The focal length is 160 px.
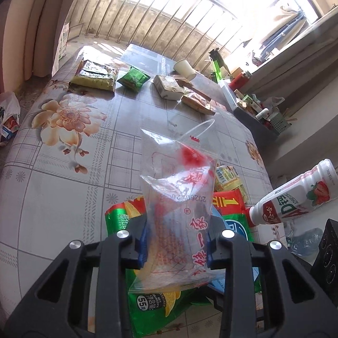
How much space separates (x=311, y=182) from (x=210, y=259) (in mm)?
208

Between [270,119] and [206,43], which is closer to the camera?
[270,119]

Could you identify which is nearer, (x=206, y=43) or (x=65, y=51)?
(x=65, y=51)

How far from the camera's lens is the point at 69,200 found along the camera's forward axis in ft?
0.514

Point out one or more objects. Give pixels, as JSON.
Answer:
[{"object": "clear plastic bag", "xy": [177, 208]}]

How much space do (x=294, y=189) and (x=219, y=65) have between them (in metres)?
1.487

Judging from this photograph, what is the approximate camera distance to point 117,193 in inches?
7.64

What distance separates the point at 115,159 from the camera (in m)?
0.216

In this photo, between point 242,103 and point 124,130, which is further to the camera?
point 242,103

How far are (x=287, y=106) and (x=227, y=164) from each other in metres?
1.296

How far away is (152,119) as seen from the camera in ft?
0.976

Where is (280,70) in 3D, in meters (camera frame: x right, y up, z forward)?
(0.839, 0.743, 0.818)

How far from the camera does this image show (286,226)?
1155 mm

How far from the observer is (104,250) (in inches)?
2.52

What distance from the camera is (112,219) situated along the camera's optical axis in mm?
150

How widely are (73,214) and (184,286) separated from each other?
0.139 metres

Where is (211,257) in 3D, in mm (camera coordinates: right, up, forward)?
(20, -43, 66)

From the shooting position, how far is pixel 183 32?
1376mm
